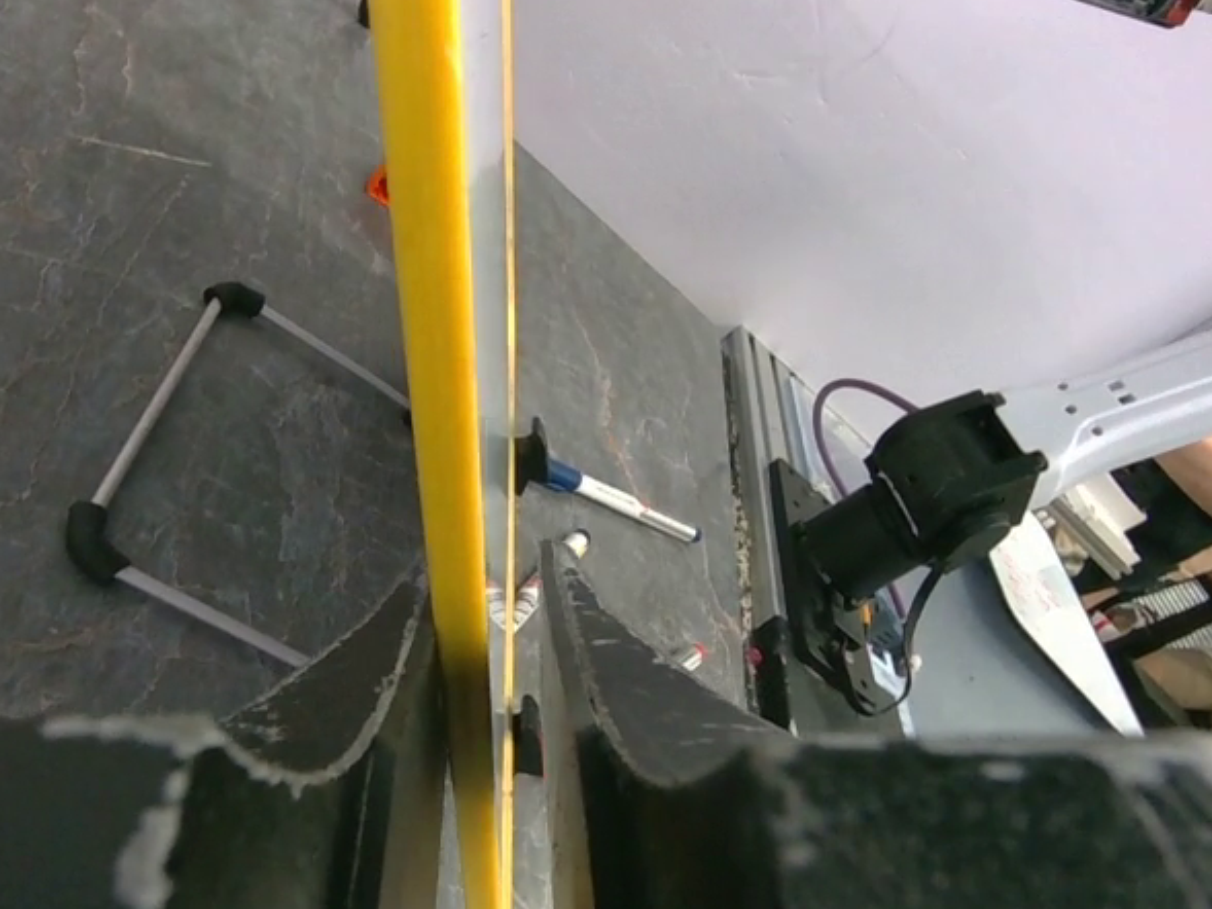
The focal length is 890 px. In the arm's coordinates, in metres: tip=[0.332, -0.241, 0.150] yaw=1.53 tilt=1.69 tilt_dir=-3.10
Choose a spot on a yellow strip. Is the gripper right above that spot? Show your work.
Yellow strip: pixel (394, 1)
Going straight down, the gripper lands at: (166, 854)
Offset right in the picture ~ -0.062 m, after correcting for the viewing angle (in raw pixels, the point is right of the landing spot)
Offset up in the picture ~ -0.027 m, after correcting for the viewing angle (in raw pixels, the point is above the landing spot)
Picture right, in the arm's axes = (cos(yaw), sin(yaw)) = (cos(1.53), sin(1.53)) = (0.041, 0.999)
Picture up, in the arm's axes = (-sin(yaw), cos(yaw)) = (-0.999, 0.041)
Move = offset right * picture right + offset up * picture up = -0.062 * (0.041, 0.999) + (-0.027) * (-0.999, 0.041) = (0.024, -0.063) m
Goal = tip + move = (0.332, -0.241) + (0.024, -0.063) = (0.356, -0.304) m
Distance to move = sqrt(0.024**2 + (-0.063)**2) = 0.067 m
Lined up (within 0.02 m)? 0.067 >= 0.02, so no
